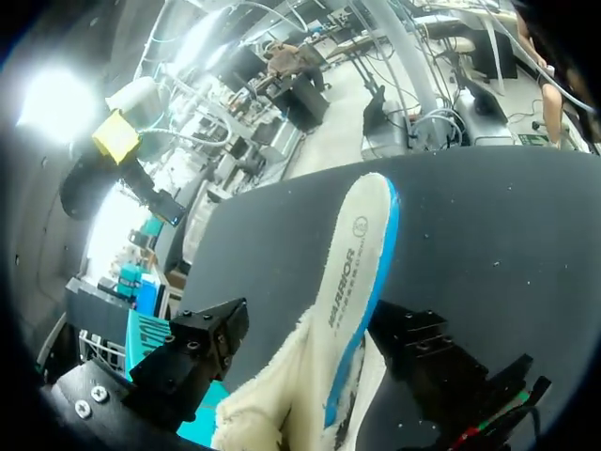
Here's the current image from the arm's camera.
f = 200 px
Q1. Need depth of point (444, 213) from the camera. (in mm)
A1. Estimated at 154 millimetres.

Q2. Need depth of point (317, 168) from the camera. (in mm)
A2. Estimated at 1595 millimetres.

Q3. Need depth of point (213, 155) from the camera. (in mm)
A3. Estimated at 3262 millimetres.

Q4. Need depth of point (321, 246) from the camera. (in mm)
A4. Estimated at 236 millimetres.

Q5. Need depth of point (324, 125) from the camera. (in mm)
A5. Estimated at 1857 millimetres.

